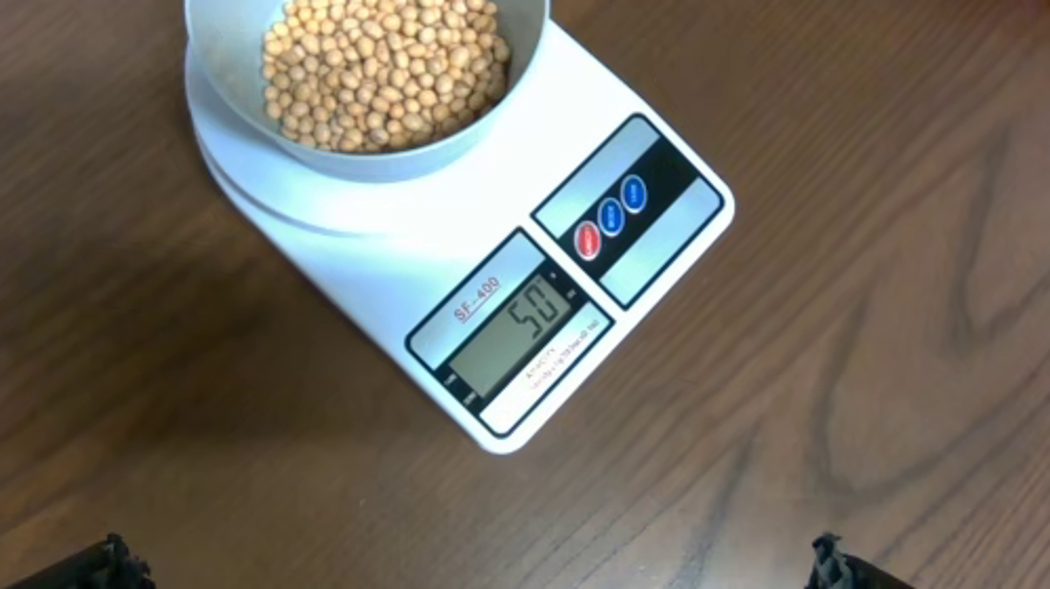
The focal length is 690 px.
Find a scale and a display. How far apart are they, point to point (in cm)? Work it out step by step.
Scale: pixel (499, 263), depth ~ 27.2 cm
Display: pixel (535, 310), depth ~ 27.2 cm
Gap in the image plane ~ 2.3 cm
Depth gap = 27.2 - 27.2 = 0.0 cm
Distance = sqrt(gap in the image plane**2 + depth gap**2) = sqrt(2.3**2 + 0.0**2) = 2.3 cm
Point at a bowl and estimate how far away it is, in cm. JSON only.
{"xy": [228, 43], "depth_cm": 23.4}
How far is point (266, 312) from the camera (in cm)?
28.5
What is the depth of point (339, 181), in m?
0.25
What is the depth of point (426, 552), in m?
0.27
